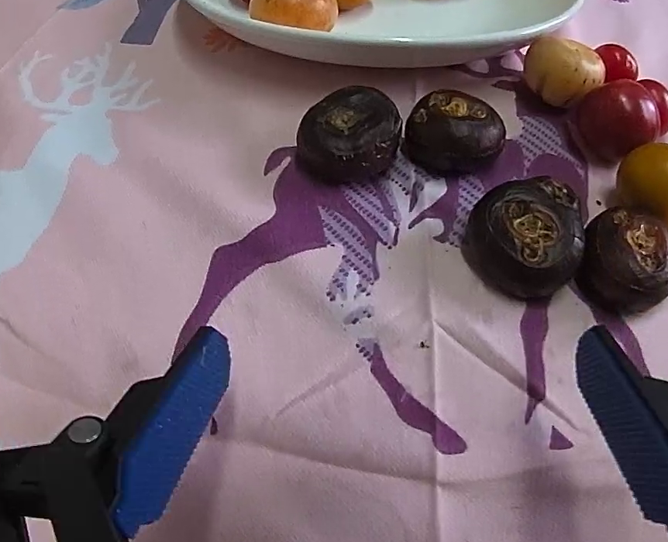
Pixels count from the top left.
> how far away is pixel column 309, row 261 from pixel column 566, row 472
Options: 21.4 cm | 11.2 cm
11.2 cm
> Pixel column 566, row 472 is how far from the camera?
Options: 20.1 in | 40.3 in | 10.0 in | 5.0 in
5.0 in
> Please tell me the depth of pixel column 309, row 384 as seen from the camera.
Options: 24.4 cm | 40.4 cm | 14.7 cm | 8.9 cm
14.7 cm
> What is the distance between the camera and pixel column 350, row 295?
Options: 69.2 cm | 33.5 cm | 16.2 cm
16.2 cm
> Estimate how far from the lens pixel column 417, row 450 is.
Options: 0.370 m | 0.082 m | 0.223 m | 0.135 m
0.135 m
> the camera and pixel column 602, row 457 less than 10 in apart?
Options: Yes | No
Yes
